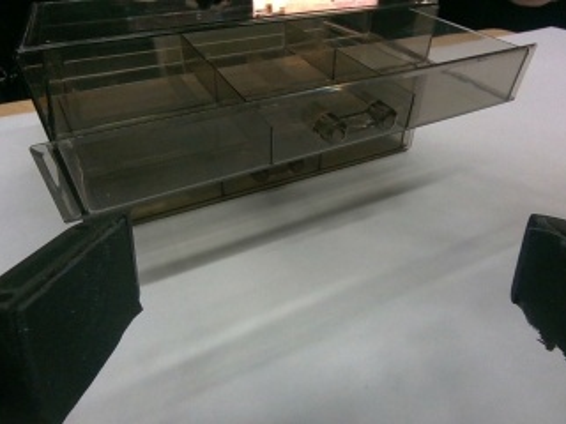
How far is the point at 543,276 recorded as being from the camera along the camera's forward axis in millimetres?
77

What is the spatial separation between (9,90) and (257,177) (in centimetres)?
155.1

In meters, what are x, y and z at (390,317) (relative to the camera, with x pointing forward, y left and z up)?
(0.183, -0.051, -0.050)

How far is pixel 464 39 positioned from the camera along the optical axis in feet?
0.759

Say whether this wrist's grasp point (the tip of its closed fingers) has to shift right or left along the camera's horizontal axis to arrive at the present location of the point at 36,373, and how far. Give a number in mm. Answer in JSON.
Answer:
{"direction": "left", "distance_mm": 46}

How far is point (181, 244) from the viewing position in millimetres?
225

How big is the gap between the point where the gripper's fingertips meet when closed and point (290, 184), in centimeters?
16.0

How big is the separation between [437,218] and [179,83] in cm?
18.1

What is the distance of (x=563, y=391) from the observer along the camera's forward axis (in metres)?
0.154

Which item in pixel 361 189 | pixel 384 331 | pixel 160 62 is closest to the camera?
pixel 384 331

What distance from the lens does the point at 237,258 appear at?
21.6 cm

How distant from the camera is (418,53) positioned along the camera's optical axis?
0.258 metres

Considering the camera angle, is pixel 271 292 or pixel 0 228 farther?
pixel 0 228

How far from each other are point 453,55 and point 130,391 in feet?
0.833

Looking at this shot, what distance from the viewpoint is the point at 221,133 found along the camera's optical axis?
143 mm

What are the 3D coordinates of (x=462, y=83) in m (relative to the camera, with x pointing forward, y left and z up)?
(0.189, -0.089, 0.064)

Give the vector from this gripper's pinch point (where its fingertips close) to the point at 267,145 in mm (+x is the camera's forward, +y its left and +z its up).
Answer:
(42, 17, 34)

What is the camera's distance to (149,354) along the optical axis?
0.171m

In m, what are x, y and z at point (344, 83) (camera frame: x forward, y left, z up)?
(0.154, -0.025, 0.052)

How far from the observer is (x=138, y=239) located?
0.229m

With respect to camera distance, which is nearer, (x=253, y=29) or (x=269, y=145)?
(x=269, y=145)

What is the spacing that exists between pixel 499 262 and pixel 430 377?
0.087m

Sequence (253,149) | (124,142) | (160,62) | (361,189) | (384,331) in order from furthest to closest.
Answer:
(361,189)
(160,62)
(384,331)
(253,149)
(124,142)

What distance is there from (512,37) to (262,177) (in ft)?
1.705

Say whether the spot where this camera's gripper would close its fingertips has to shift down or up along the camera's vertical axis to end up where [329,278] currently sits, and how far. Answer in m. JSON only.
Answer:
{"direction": "down", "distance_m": 0.028}

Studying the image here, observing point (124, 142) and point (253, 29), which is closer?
point (124, 142)

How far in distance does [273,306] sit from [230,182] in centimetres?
9.8
